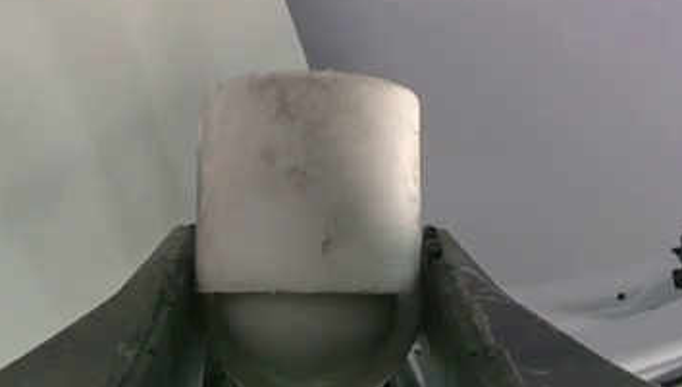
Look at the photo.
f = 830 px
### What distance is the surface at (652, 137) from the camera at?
The depth is 80.4 cm.

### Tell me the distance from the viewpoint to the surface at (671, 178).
Looks like 81.5 cm.

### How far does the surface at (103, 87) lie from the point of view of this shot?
I'd say 58.1 cm.

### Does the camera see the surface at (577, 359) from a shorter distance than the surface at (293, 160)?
yes

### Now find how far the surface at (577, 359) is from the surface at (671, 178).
Straight line: 78.7 cm.

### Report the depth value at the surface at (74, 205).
Around 54.5 cm.

